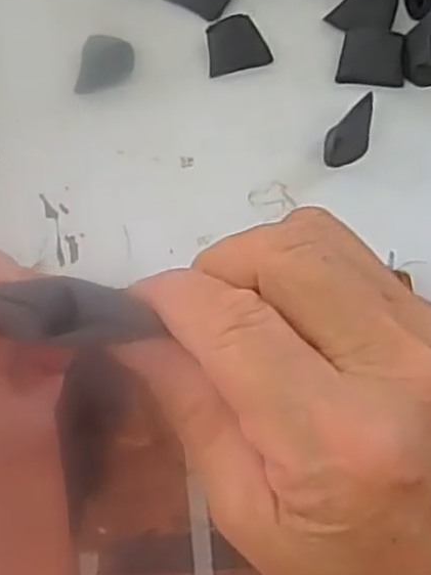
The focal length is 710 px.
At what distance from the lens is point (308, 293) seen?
16.0 cm

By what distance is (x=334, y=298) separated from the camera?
0.16 metres

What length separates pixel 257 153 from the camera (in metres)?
0.47

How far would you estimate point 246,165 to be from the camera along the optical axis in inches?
18.30

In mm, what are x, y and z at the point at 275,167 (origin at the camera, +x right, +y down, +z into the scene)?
(38, -79, 466)

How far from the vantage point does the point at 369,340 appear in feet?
0.51

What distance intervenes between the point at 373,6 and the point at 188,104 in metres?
0.14

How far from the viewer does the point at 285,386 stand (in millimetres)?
148

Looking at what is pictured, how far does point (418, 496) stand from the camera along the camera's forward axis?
0.15m

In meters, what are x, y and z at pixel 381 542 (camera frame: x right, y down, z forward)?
(0.032, 0.050, 0.150)

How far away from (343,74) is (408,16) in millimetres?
71

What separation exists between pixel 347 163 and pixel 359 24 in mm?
105

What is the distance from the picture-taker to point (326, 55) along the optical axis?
1.606 feet

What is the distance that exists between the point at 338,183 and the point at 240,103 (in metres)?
0.08

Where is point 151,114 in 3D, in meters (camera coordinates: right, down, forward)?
(-0.044, -0.117, 0.470)

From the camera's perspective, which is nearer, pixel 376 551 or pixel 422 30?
pixel 376 551

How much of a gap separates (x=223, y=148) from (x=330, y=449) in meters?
0.35

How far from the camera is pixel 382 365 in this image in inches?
6.00

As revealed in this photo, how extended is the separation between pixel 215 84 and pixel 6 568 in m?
0.37
